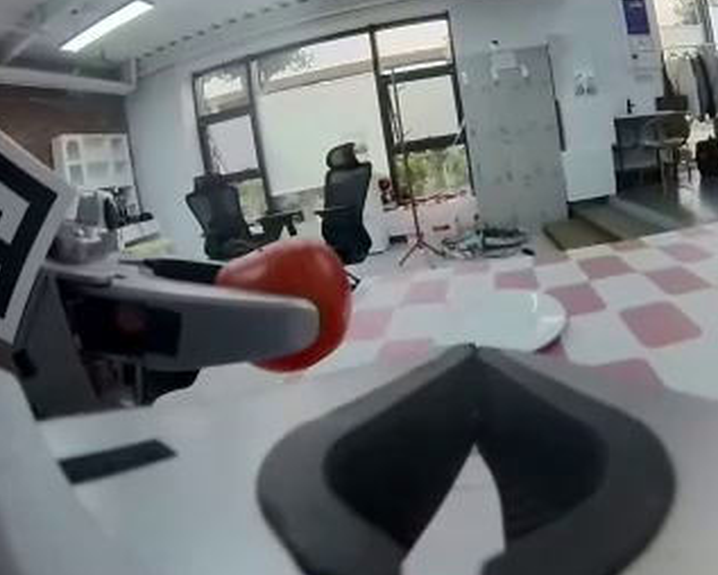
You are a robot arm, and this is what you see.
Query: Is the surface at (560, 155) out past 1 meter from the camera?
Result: Yes
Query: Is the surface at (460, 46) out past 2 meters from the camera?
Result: Yes
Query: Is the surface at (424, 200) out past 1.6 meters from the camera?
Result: Yes
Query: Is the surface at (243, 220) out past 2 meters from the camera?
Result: Yes
